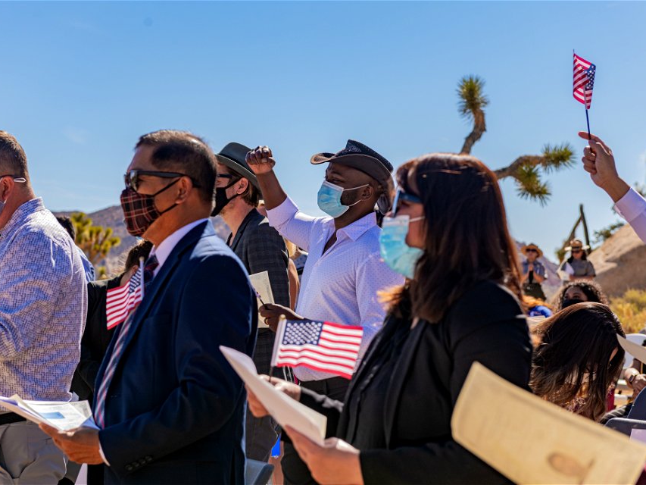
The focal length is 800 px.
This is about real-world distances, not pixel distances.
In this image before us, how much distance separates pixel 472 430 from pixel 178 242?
1.66m

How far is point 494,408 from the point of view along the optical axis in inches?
76.7

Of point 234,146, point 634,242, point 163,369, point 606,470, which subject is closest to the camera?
point 606,470

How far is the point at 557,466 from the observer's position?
186cm

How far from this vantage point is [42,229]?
4.29 metres

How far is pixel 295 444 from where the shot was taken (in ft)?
7.98

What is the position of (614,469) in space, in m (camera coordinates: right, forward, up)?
(0.66, 1.81, -0.51)

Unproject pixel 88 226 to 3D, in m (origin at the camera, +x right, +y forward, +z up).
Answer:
(-13.56, 45.97, 0.94)

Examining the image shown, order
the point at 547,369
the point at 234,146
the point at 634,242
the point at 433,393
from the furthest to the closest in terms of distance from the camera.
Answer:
the point at 634,242
the point at 234,146
the point at 547,369
the point at 433,393

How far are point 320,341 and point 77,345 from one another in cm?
177

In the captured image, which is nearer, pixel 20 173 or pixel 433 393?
pixel 433 393

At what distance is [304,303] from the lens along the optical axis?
14.8 ft

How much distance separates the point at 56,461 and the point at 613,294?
94.3ft

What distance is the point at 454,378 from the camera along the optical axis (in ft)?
7.95

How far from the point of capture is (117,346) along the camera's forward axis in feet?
10.2

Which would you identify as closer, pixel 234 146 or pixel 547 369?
pixel 547 369

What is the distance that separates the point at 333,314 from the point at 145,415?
1.59m

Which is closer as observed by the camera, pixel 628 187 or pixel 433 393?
pixel 433 393

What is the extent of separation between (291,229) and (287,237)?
8cm

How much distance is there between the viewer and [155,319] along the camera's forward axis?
9.85 feet

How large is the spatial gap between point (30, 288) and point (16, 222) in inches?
20.5

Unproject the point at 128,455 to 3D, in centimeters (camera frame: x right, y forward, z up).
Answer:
(-70, 286, -77)

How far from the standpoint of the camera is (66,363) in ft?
14.2
